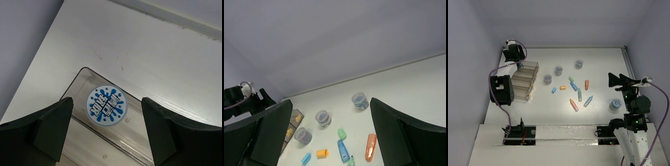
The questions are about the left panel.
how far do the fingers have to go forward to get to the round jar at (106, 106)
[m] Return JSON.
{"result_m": 0.019}

